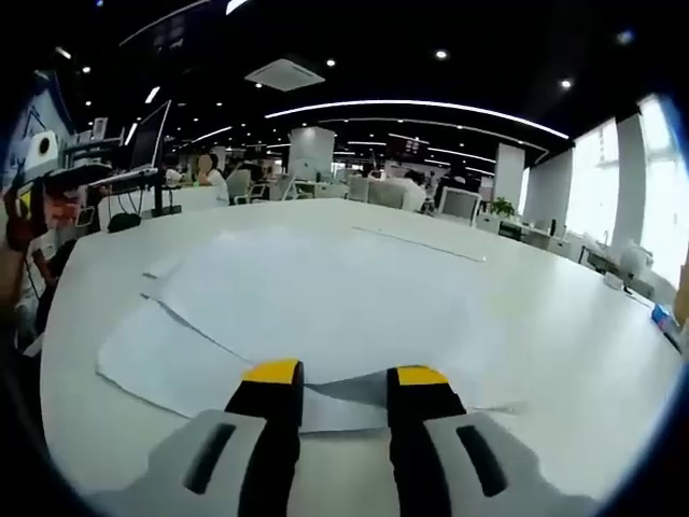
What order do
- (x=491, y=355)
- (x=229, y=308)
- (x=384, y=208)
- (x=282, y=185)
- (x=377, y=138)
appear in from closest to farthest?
(x=491, y=355)
(x=229, y=308)
(x=384, y=208)
(x=282, y=185)
(x=377, y=138)

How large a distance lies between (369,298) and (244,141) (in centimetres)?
606.0

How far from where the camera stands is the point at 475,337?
0.164 meters

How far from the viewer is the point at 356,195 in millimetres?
3823

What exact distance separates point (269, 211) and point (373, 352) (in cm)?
58.7

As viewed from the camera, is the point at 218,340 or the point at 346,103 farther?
the point at 346,103

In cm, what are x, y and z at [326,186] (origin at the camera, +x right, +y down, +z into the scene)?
(-31.1, -128.5, 373.1)

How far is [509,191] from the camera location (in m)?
4.275

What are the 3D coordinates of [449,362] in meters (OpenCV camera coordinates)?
(0.074, 0.071, 0.137)

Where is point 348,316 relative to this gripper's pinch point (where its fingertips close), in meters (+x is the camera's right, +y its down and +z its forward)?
(-0.009, -0.011, 0.056)

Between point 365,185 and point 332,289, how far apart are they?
376.8 centimetres

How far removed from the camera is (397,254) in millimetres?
362

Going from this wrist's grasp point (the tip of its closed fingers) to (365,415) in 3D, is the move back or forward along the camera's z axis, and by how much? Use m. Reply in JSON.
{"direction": "back", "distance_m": 0.031}

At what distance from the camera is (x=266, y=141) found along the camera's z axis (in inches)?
188.62

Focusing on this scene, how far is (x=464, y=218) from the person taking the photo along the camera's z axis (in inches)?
87.09

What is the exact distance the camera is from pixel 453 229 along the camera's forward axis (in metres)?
0.716

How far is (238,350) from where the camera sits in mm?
127

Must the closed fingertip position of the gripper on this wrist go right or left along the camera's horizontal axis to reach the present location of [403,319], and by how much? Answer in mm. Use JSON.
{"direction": "right", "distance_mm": 39}

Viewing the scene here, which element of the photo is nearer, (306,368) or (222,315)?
(306,368)

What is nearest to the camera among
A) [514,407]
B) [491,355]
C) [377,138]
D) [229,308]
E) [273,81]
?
[514,407]

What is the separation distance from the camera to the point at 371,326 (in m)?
0.173

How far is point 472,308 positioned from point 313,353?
0.174m

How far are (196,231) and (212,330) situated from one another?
32.9 centimetres

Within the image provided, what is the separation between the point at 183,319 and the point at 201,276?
8.2 cm

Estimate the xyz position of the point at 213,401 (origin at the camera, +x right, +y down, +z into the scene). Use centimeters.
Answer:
(-6.8, 7.2, 8.7)

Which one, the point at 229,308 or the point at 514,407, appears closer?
the point at 514,407

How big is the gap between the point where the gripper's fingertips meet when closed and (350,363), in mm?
12
